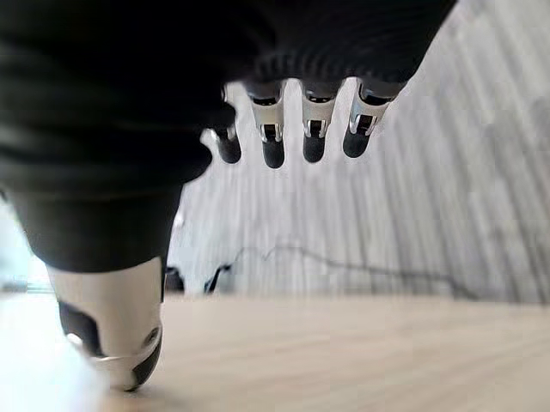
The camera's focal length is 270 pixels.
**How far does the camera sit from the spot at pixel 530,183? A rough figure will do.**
56 centimetres

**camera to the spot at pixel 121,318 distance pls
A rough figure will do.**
7 centimetres

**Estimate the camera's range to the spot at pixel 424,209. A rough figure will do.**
73 centimetres

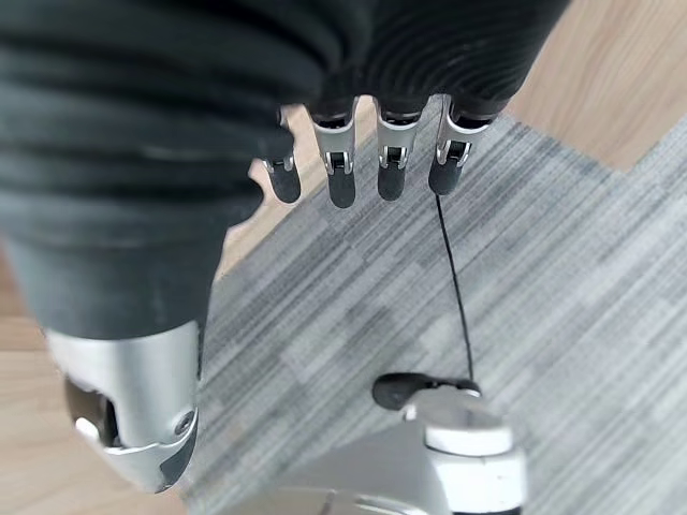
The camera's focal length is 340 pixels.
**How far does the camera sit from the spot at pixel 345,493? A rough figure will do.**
17 centimetres

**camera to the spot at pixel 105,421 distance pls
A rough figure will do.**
7 centimetres

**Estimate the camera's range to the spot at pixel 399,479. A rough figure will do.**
19 centimetres

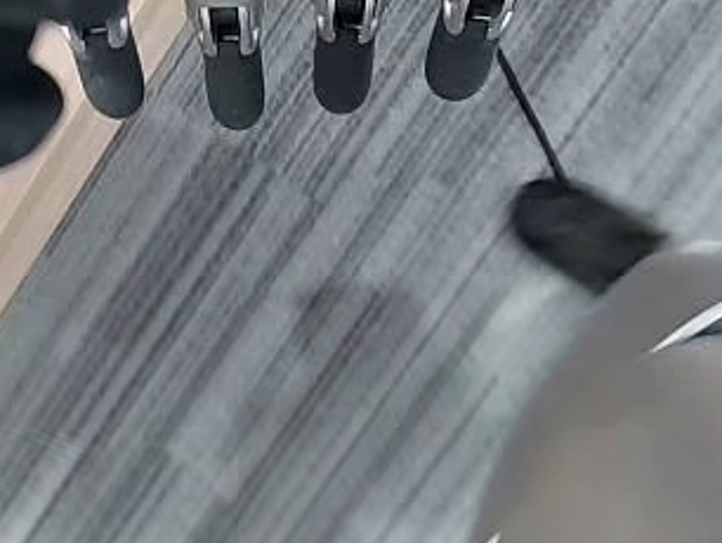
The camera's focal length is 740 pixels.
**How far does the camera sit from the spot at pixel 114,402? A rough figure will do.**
63 centimetres

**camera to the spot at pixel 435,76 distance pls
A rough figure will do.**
19 centimetres

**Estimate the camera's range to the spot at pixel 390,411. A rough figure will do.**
61 centimetres

